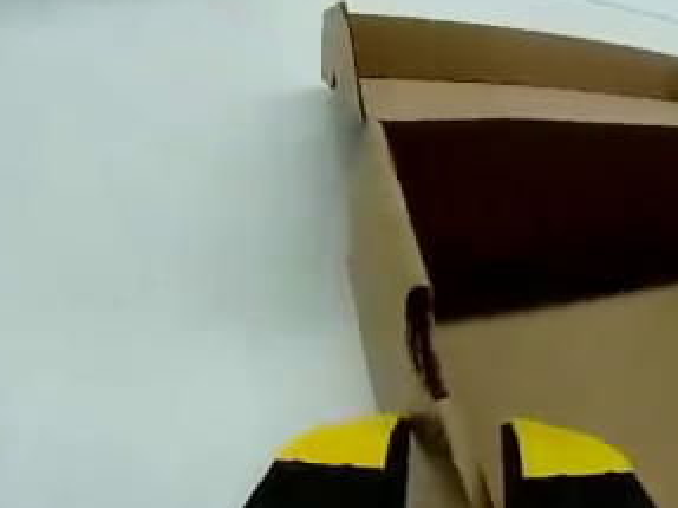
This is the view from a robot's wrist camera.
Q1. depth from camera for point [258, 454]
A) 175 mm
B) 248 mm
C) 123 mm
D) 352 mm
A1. A

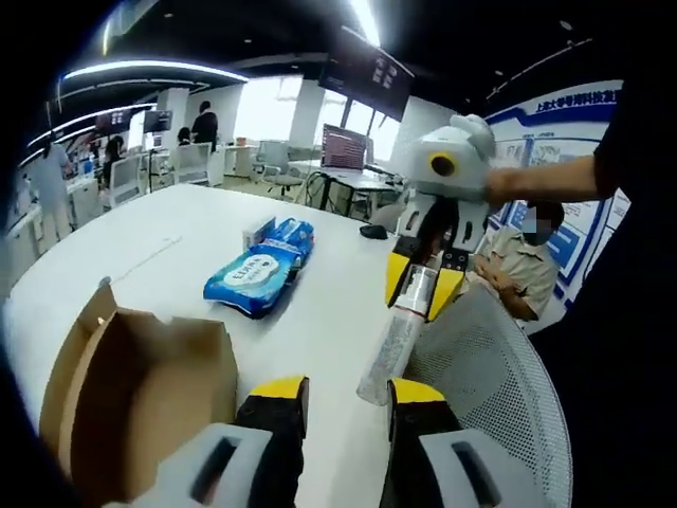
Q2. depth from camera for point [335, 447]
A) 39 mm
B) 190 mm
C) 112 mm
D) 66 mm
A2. B

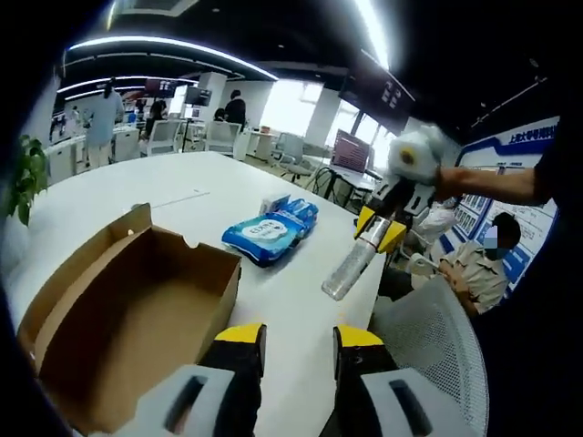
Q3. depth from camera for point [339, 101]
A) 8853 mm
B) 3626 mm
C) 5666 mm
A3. B

